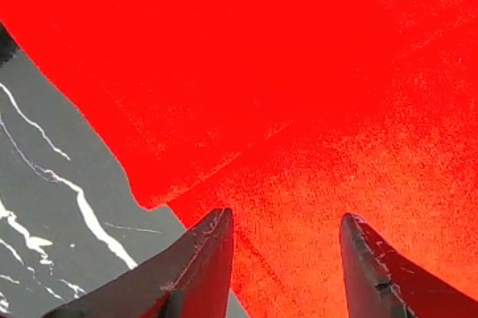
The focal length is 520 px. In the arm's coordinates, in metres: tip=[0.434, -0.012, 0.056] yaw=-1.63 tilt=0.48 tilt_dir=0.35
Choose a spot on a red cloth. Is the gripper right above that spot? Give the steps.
Red cloth: at (435, 36)
Spot straight below the gripper: (311, 165)
Offset right in the picture ≈ 0.038 m
Offset up in the picture ≈ 0.049 m
Picture right, in the arm's axes = (cos(yaw), sin(yaw)) = (cos(-1.63), sin(-1.63)) = (-0.059, -0.998)
Picture up, in the arm's axes = (-sin(yaw), cos(yaw)) = (0.998, -0.059)
Move = offset right * picture right + offset up * picture up = 0.038 * (-0.059, -0.998) + 0.049 * (0.998, -0.059) = (0.047, -0.041) m
New position = tip + move = (0.434, -0.012) + (0.047, -0.041) = (0.481, -0.053) m
Length of the move = sqrt(0.047^2 + (-0.041)^2) = 0.062 m
Lined up (within 0.02 m)? 0.062 >= 0.02, so no
